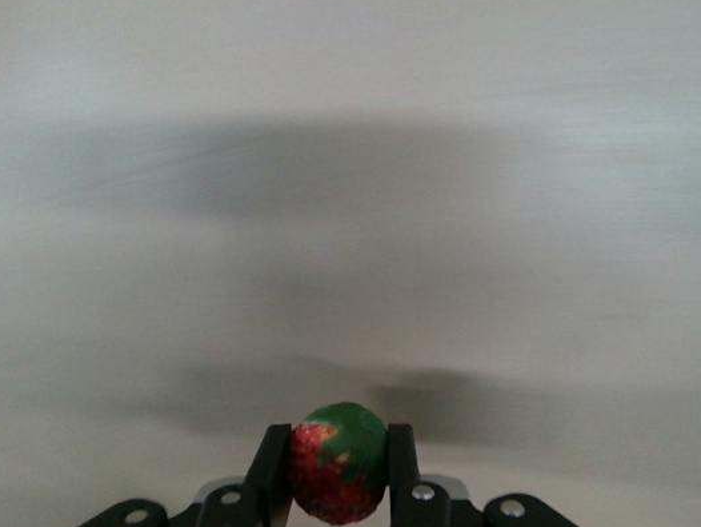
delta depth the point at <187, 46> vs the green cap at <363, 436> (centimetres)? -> 3.2
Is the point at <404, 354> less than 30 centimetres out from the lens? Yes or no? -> Yes
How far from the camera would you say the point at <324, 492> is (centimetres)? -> 14.2
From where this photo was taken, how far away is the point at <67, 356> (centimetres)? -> 21.4
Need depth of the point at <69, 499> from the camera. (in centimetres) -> 22.8
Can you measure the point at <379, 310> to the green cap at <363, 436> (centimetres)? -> 5.0
